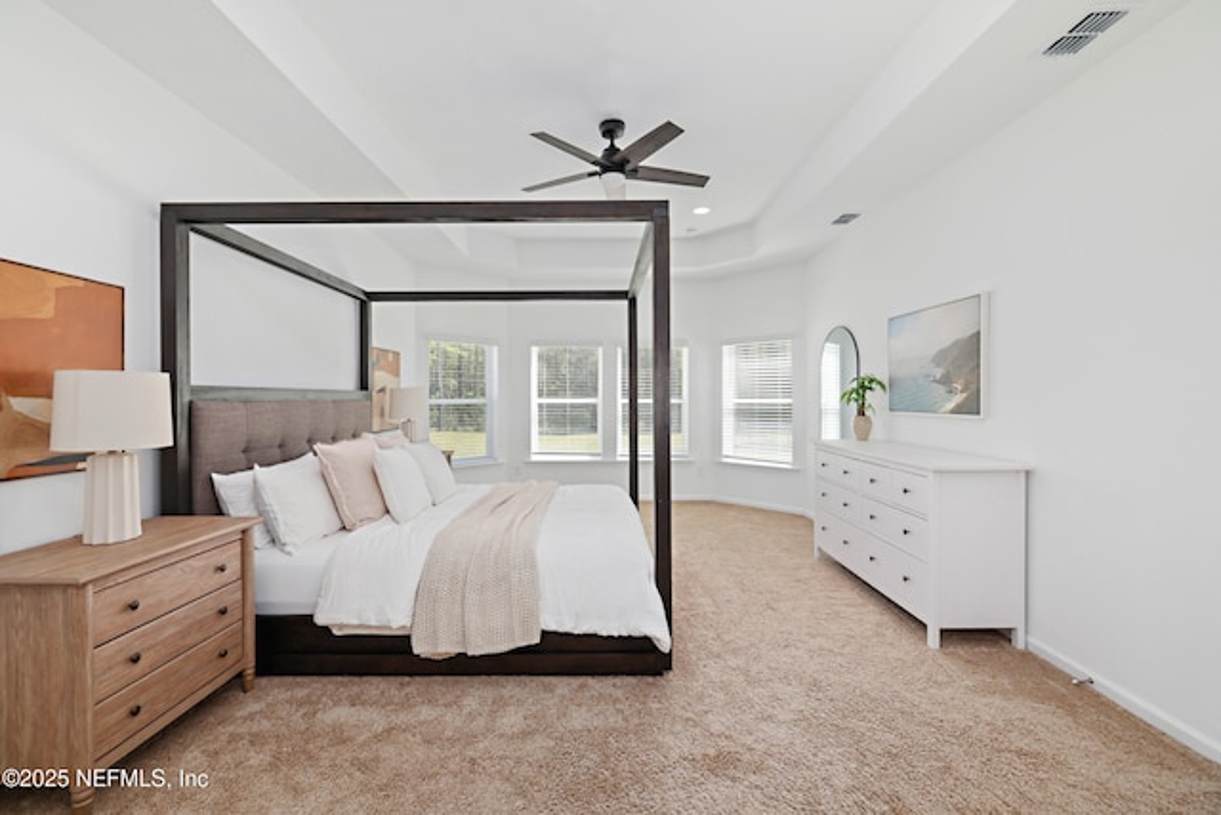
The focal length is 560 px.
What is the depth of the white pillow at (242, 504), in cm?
256.2
